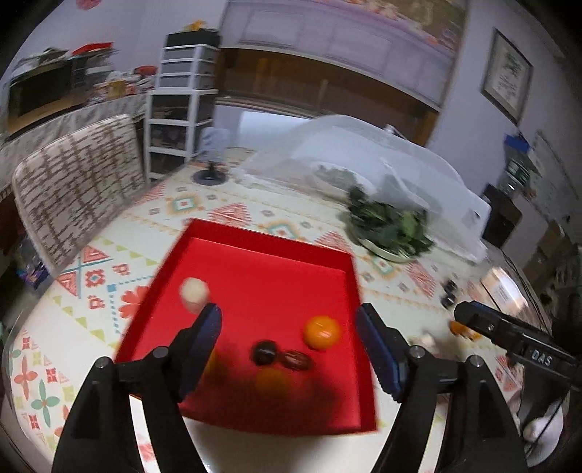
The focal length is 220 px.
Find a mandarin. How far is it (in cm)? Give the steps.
Location: (322, 331)
Edges: (306, 345), (336, 320)
Apparent size = √((336 − 306)² + (345 − 320)²) = 39 px
True size ≈ 4.0 cm
Depth = focal length × true size ÷ apparent size = 220 × 4.0 ÷ 39 = 22.6 cm
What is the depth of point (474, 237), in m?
0.459
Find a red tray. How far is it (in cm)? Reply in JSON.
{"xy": [265, 237], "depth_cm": 29.9}
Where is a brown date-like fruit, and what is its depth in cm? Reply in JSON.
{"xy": [298, 360], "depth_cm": 19.3}
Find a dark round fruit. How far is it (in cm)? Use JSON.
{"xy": [264, 352], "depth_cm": 18.5}
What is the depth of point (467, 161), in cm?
117.5
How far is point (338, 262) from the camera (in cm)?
31.8
